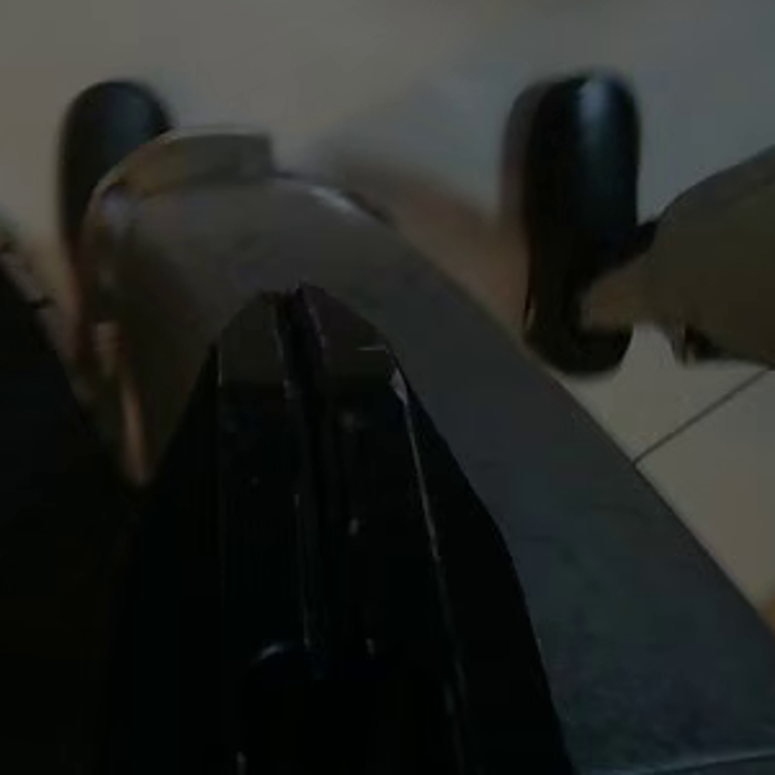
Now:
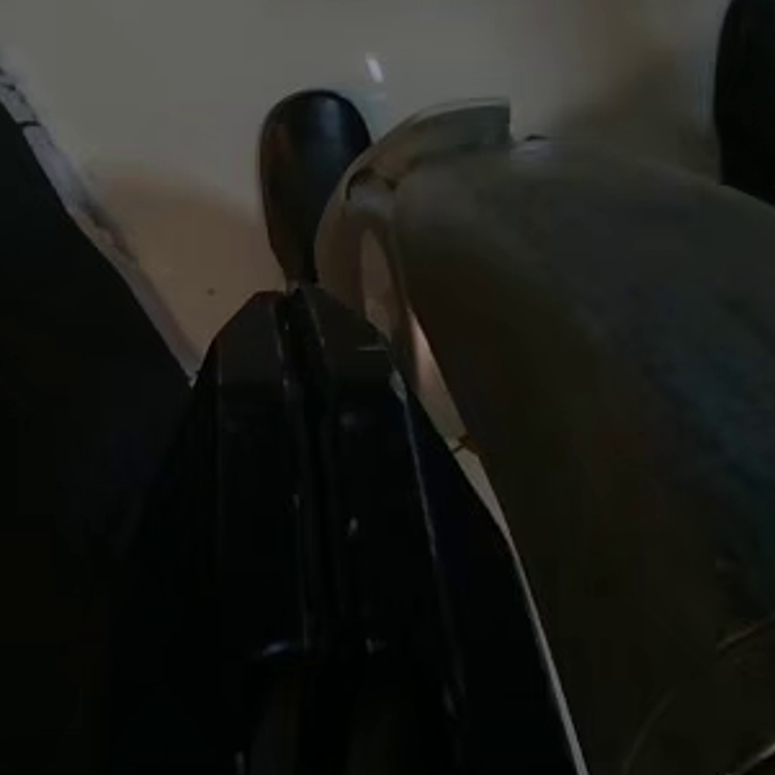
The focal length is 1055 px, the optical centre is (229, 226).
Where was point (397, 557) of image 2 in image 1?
on the gripper
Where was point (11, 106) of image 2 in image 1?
[30, 290]
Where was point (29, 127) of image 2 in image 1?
[47, 310]
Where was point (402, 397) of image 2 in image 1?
on the gripper
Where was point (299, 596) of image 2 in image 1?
on the gripper
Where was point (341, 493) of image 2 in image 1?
on the gripper
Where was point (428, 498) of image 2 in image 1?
on the gripper
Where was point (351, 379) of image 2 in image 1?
on the gripper
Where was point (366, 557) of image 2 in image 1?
on the gripper
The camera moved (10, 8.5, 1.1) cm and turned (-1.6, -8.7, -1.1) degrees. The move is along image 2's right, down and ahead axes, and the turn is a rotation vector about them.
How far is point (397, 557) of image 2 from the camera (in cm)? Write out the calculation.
Same point in image 1: it moves with the camera, so can't triangulate
Depth by eye ~ 6.9 cm
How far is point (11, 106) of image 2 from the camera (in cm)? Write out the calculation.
Same point in image 1: (30, 290)
Lens distortion: small
With the camera's turn undone = (30, 290) rotated by (1.6, 8.7, 1.1) degrees = (192, 257)
Shift in x = 192 - 11 = 181 px
Pixels from centre = 192 - 229 = -37 px
Depth = (focal length * move right - pixels from centre * move ahead) / shift = (1055 * 10 - (-37) * 1.1) / 181 = (10550 - (-40.7)) / 181 = 10590.7 / 181 = 58.5 cm
